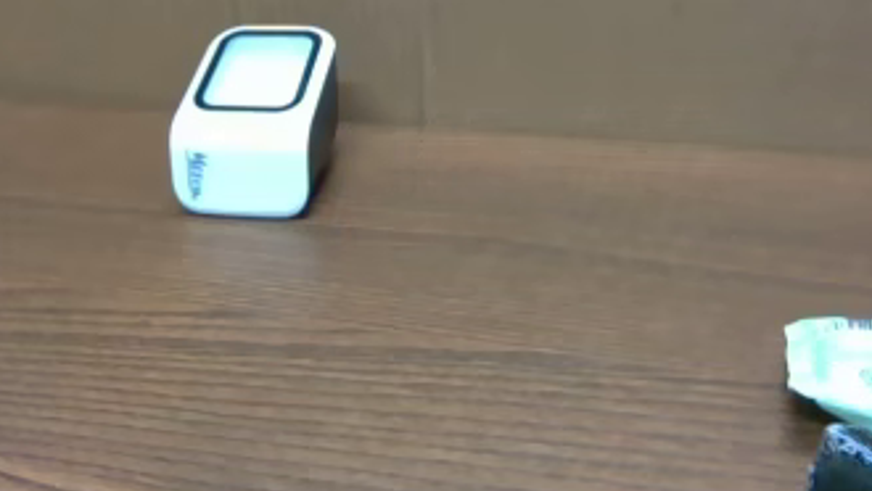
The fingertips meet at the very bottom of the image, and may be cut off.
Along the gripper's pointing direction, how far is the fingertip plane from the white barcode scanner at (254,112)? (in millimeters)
424
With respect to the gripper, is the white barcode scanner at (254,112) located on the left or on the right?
left
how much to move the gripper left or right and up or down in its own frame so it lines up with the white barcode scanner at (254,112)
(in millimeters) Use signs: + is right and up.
[-84, -125]
